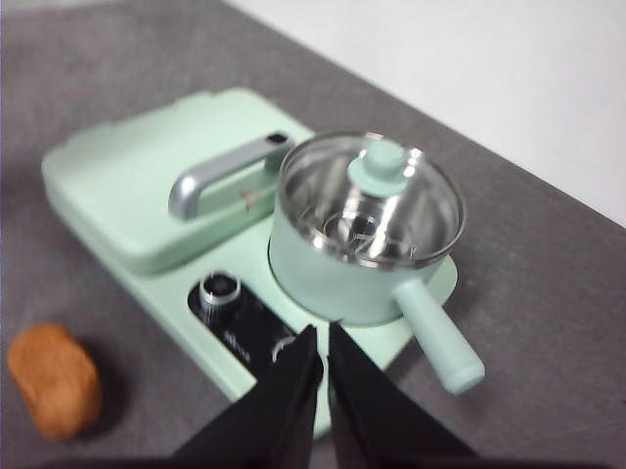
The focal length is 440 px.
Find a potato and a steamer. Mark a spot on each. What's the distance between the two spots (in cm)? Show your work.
Potato: at (54, 379), depth: about 31.4 cm
Steamer: at (342, 278), depth: about 33.3 cm
Difference in the image plane: about 21.7 cm
Depth difference = 33.3 - 31.4 = 1.9 cm
Straight-line distance = sqrt(difference in the image plane^2 + depth difference^2) = sqrt(21.7^2 + 1.9^2) = 21.8 cm
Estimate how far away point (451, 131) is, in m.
0.75
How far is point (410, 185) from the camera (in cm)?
41.3
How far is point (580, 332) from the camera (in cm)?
49.6
